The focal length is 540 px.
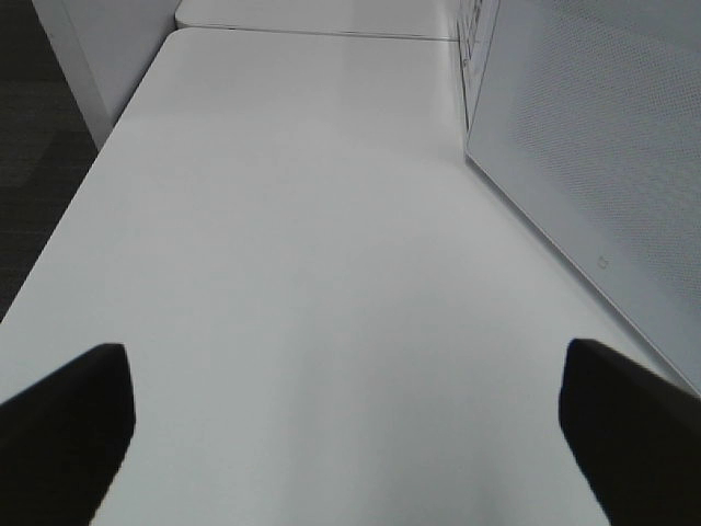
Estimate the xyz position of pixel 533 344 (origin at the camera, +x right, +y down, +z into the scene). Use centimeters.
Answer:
(13.0, 7.4, 38.2)

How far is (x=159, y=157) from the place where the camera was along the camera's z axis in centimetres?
51.5

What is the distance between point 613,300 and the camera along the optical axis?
0.394m

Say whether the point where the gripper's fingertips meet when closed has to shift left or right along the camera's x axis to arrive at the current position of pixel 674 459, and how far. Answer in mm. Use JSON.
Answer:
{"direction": "right", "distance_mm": 51}

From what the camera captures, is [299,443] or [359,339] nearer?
[299,443]

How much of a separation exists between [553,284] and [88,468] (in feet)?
1.233

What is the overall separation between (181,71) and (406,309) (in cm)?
39.2

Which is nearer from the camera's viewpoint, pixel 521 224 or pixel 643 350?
pixel 643 350

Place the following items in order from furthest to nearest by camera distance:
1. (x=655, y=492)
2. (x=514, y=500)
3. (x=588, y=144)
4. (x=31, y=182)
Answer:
(x=31, y=182) > (x=588, y=144) > (x=514, y=500) > (x=655, y=492)

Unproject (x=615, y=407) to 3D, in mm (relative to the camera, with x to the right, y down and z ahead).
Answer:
(49, 31, 101)

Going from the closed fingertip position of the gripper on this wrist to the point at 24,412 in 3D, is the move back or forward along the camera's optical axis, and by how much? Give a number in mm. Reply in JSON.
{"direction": "back", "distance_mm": 34}

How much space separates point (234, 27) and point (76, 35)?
0.222m

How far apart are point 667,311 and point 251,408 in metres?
0.276

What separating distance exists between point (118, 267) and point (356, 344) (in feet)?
0.651

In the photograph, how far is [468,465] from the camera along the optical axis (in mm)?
327

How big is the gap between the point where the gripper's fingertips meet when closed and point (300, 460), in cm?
23.2

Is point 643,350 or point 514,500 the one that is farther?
point 643,350

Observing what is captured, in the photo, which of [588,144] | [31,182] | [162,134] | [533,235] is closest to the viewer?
[588,144]

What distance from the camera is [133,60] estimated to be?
0.594 meters

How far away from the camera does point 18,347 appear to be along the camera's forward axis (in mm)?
378

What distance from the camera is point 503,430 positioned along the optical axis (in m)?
0.341

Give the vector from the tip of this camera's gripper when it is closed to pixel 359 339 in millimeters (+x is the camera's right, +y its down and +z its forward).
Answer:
(8, 39, 263)

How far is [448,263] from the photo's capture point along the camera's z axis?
0.430m

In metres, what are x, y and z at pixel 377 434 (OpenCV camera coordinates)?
(0.018, 0.122, 0.339)

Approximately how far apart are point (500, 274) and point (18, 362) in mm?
351

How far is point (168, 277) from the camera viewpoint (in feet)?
1.380

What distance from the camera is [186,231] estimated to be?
0.452 m
